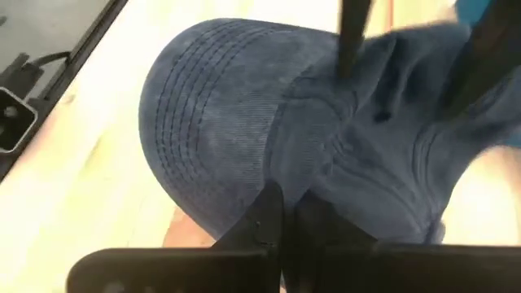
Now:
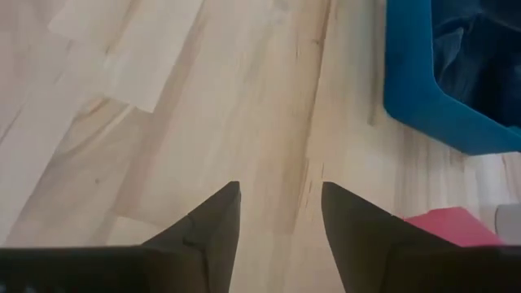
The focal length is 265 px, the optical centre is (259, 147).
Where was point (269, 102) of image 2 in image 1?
hidden
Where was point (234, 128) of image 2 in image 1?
hidden
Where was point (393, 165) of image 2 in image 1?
[509, 192]
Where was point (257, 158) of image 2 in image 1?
hidden
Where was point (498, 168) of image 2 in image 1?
out of view
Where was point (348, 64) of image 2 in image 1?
hidden
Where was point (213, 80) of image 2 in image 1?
hidden
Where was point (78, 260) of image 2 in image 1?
on the gripper
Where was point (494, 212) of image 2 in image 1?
out of view
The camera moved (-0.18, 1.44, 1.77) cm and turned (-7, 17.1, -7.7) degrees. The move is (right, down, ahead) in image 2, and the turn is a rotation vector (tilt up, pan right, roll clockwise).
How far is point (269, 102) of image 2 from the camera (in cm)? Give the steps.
Same point in image 1: hidden, so can't triangulate
Depth ~ 25.2 cm
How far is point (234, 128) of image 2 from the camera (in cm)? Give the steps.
Same point in image 1: hidden, so can't triangulate
Depth ~ 23.0 cm
